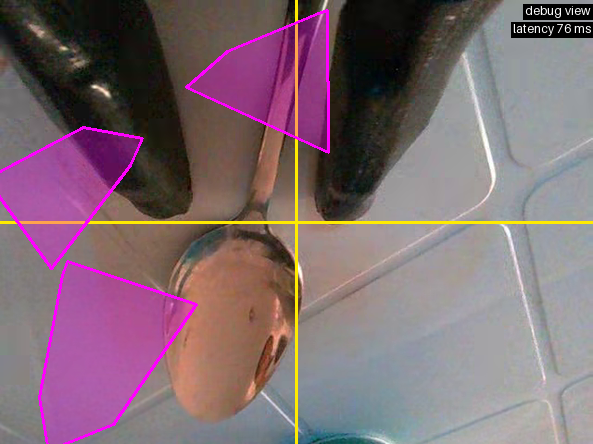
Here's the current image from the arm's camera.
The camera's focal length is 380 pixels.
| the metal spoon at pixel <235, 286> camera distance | 11.2 cm |
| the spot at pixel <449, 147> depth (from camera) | 9.9 cm |
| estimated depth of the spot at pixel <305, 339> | 13.3 cm |
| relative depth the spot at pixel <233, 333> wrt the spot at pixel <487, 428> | -5.2 cm |
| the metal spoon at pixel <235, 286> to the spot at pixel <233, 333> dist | 1.5 cm |
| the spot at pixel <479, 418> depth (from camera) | 16.2 cm |
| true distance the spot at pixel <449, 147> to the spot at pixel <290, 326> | 7.1 cm |
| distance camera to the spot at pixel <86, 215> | 10.5 cm |
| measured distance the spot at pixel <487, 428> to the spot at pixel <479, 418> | 0.8 cm |
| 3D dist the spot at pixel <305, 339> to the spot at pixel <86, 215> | 8.1 cm |
